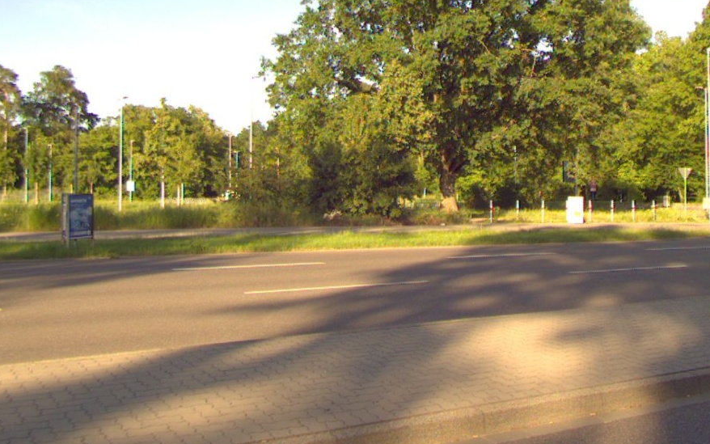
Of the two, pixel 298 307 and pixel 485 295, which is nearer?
pixel 298 307

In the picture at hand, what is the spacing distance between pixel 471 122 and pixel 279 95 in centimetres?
1103

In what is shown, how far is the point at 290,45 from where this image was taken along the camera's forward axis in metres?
47.6

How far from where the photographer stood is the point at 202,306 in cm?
863

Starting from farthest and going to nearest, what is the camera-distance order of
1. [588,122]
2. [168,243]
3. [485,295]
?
[588,122], [168,243], [485,295]

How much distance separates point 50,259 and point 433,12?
107 feet

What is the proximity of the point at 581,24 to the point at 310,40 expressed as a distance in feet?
48.9

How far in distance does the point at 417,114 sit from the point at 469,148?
45.7 feet

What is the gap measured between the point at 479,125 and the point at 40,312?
3943cm

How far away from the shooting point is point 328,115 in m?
40.7

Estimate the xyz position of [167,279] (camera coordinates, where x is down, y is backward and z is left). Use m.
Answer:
(0.75, -11.14, 2.61)

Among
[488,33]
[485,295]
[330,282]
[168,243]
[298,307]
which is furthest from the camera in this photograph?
[488,33]

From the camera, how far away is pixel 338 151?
2979 centimetres

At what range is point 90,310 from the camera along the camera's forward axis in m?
8.38

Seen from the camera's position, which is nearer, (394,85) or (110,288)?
(110,288)

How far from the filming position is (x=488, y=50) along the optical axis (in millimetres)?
39363

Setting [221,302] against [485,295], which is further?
[485,295]

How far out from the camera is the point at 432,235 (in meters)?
20.8

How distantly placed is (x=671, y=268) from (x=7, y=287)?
9902mm

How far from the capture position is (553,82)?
137ft

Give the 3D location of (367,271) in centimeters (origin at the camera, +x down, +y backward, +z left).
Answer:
(72, -1229, -19)

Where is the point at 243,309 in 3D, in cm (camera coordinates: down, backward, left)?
(88, -848, 117)

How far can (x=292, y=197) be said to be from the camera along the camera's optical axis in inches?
1138
